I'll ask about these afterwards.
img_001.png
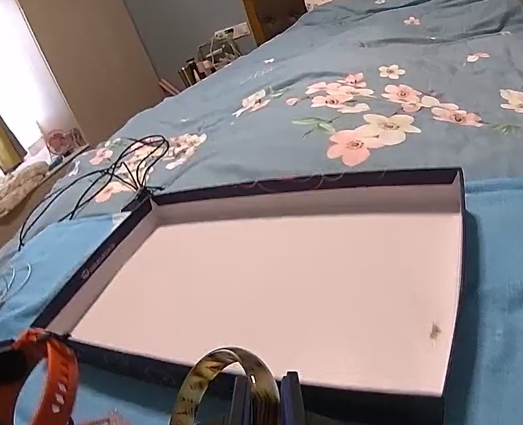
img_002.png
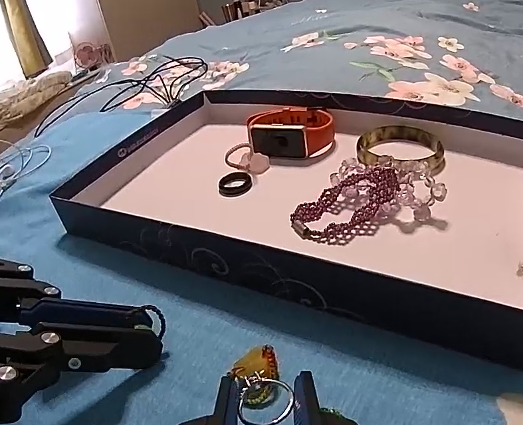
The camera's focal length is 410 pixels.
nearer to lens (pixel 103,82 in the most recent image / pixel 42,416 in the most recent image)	pixel 42,416 in the most recent image
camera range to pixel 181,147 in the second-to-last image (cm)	102
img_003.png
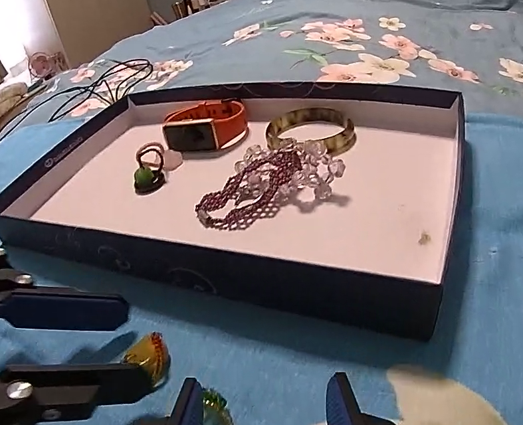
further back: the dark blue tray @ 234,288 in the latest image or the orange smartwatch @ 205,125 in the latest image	orange smartwatch
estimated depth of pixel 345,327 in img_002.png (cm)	17
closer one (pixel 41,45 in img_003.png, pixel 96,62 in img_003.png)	pixel 96,62 in img_003.png
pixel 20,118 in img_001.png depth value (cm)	238
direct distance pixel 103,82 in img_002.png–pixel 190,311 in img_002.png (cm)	106
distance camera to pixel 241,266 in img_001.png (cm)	31
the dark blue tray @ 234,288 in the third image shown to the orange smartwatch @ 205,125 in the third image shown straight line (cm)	15
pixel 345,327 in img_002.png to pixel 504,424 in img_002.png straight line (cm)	8
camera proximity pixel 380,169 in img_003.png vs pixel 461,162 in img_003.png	pixel 461,162 in img_003.png
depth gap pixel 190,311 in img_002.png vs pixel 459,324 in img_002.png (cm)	5
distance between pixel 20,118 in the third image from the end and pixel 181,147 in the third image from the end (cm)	203
